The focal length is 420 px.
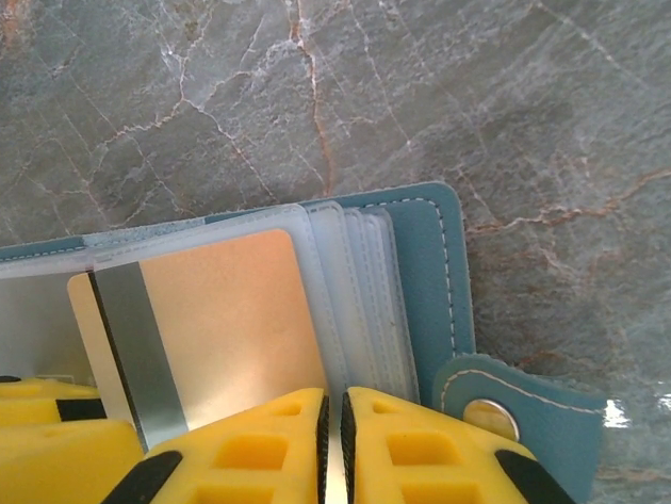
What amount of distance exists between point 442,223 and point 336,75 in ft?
0.125

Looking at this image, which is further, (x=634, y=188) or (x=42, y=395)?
(x=42, y=395)

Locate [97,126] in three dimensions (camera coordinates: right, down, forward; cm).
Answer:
(-6.3, -3.3, 11.0)

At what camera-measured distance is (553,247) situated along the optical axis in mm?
79

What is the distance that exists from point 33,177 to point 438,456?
5.11 inches

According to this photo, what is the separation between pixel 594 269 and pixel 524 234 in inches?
0.55

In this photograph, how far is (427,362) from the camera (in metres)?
0.086

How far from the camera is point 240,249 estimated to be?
9.0 cm

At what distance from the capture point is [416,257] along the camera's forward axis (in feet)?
0.273

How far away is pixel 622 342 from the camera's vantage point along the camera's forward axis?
7.9cm

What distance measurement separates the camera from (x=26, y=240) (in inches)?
4.96

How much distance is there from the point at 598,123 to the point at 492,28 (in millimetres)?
26

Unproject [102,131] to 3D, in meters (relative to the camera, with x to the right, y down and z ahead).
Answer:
(-0.062, -0.032, 0.109)

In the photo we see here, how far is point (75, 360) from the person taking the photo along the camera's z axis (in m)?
0.111

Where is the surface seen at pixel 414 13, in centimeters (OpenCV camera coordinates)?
(1.5, -4.6, 8.0)

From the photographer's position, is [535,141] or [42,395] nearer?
[535,141]

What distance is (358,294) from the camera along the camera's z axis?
85mm

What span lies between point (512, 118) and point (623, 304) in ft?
0.133

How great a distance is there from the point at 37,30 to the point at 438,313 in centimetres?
12.6

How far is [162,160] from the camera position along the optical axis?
10.5 centimetres
